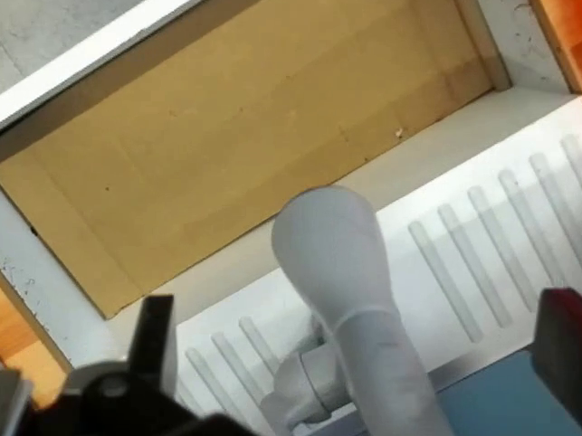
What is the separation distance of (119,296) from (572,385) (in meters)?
0.381

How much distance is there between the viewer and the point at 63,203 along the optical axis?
454 mm

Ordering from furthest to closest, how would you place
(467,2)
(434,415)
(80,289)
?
1. (80,289)
2. (467,2)
3. (434,415)

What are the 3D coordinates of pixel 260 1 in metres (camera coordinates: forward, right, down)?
(0.435, -0.021, -0.140)

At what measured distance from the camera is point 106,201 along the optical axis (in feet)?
1.503

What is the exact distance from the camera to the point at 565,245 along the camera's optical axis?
0.386 m

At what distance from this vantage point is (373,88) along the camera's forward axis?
18.14 inches

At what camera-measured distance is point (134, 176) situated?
1.495ft

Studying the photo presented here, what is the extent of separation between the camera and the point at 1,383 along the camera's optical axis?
10.6cm

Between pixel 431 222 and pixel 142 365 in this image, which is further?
pixel 431 222

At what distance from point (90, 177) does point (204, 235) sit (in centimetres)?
8.9

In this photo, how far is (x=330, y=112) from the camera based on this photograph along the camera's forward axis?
46.2 centimetres

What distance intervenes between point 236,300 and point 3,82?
2.209 ft

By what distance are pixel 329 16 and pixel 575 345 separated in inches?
13.30

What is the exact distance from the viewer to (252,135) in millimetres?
459

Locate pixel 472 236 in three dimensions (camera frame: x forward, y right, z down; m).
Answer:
(0.382, 0.102, 0.011)

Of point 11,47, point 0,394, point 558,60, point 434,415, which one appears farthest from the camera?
point 11,47

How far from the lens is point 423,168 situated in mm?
401

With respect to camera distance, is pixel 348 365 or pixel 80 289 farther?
pixel 80 289

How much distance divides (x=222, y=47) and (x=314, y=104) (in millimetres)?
73

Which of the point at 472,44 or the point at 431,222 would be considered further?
the point at 472,44

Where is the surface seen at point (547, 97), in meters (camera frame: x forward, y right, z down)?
(0.394, 0.146, -0.069)

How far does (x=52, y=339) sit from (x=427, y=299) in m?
0.227
